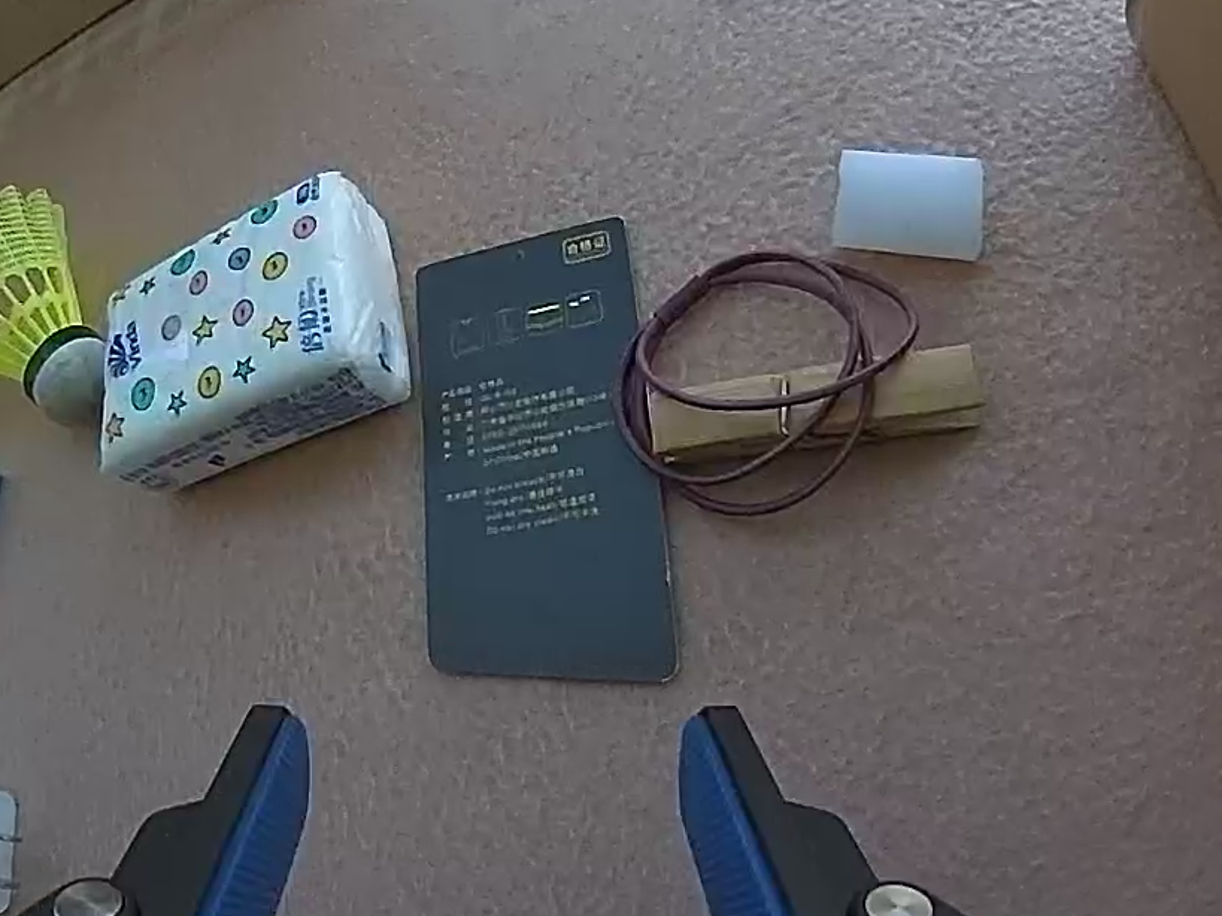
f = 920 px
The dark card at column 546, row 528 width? Roughly 1.7in.
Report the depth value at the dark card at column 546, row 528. Roughly 7.0in.
